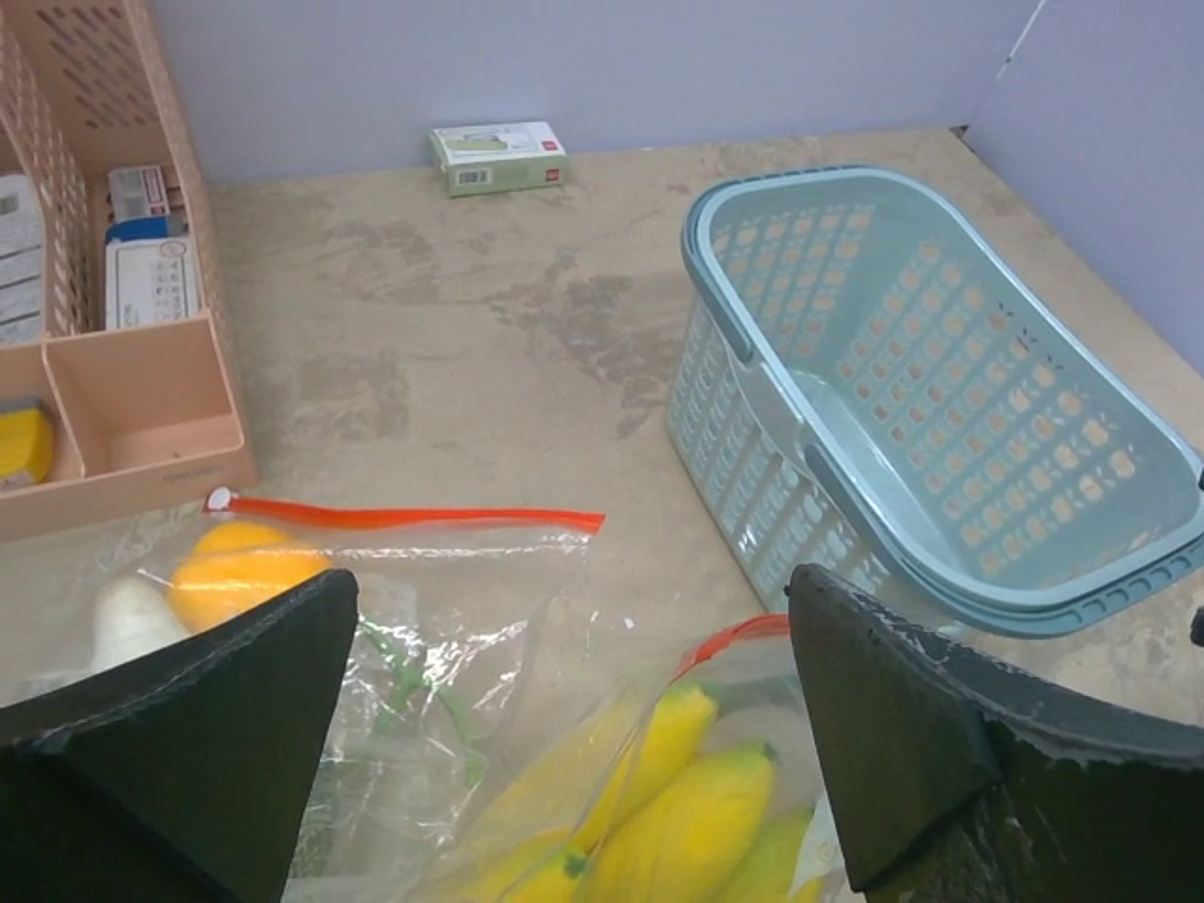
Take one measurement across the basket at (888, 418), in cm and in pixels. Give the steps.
Real size ~ 26.1 cm
Opposite edges: (679, 379), (1159, 419)
Size in pixels = sqrt((1159 - 679)**2 + (419 - 379)**2) = 482 px
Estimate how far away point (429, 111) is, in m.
0.640
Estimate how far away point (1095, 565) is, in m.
0.403
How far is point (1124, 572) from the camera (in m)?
0.309
